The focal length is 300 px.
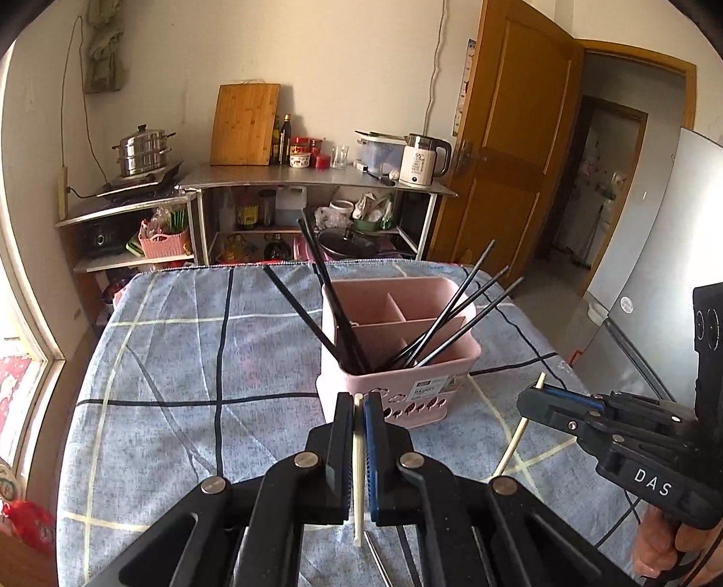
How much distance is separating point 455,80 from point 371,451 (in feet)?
6.31

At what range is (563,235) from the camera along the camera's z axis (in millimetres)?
2920

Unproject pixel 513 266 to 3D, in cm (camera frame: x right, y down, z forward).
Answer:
(102.0, -20.1, 182.7)

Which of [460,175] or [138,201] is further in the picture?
[460,175]

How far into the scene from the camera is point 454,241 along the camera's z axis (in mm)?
1594

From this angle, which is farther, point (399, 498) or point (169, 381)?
point (169, 381)

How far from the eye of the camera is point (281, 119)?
131.1 cm

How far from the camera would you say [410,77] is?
52.09 inches

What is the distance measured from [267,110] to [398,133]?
72.0 centimetres

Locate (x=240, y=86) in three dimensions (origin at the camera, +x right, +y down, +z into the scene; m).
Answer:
(-0.588, -1.044, 1.132)

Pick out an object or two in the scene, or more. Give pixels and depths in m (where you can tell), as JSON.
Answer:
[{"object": "pink utensil basket", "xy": [398, 368]}, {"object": "pale wooden chopstick", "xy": [358, 475]}, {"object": "blue-grey checked cloth", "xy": [194, 373], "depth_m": 0.328}, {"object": "table stand metal shelves", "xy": [316, 178], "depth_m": 1.201}, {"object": "wooden door", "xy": [510, 154], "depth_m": 1.340}]

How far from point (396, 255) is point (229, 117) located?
1113mm

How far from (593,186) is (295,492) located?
13.390 ft

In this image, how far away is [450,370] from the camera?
27.4cm

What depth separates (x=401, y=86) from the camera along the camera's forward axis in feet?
4.43

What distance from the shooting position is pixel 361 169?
4.716ft

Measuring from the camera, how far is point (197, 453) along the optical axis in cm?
24.4

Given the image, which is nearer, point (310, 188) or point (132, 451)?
point (132, 451)
